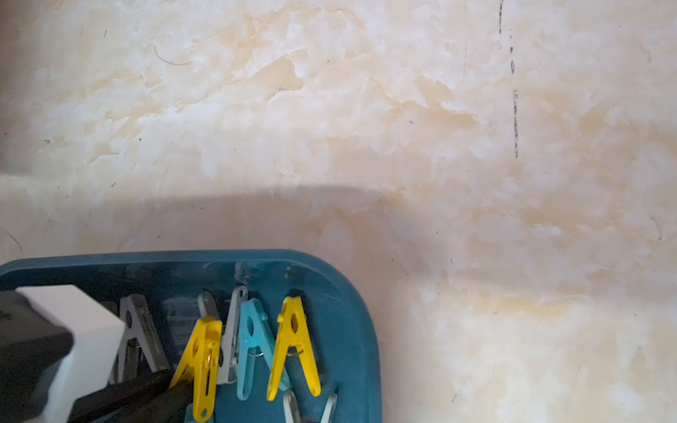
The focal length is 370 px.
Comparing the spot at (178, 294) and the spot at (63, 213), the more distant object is the spot at (63, 213).
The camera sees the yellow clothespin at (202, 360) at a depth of 224 mm.
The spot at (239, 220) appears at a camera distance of 264 mm.
